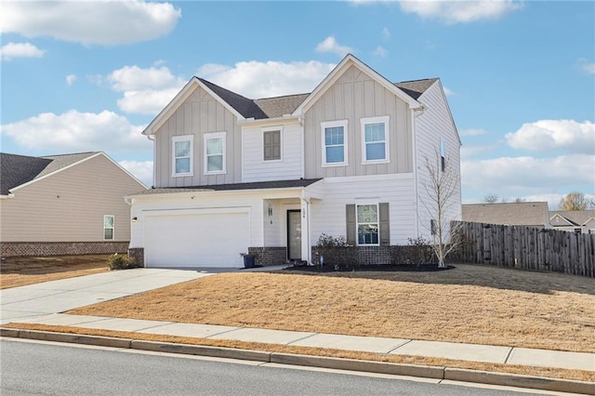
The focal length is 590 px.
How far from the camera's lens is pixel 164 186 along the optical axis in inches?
1049

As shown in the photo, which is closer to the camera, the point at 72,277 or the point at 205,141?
the point at 72,277

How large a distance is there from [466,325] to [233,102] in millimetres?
17143

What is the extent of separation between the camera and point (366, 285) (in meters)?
16.0

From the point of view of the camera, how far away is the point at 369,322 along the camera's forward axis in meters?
12.6

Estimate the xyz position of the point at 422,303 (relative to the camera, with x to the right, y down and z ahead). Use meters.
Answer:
(2.97, 2.51, 13.89)

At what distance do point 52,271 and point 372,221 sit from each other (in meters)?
13.4

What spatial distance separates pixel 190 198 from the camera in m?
24.2

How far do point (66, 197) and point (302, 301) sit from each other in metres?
23.4

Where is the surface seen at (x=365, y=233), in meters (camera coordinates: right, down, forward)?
(2.66, 1.39, 22.77)

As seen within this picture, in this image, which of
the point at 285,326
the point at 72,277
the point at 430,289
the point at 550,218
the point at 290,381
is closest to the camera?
the point at 290,381

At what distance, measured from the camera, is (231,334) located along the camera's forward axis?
11883 mm

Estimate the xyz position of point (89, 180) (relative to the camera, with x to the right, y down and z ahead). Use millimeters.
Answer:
(-12554, -1039, 35344)

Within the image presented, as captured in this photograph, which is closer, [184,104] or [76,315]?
[76,315]

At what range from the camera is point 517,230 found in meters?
23.1

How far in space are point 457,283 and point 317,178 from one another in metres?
9.06

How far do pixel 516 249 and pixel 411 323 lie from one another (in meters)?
12.3

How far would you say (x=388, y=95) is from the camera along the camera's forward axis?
22.9 metres

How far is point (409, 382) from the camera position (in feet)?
28.5

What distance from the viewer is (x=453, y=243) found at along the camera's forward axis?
78.4 feet

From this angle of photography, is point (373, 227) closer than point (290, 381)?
No

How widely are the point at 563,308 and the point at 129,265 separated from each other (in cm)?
1692

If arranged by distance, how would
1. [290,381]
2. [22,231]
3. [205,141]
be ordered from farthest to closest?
1. [22,231]
2. [205,141]
3. [290,381]
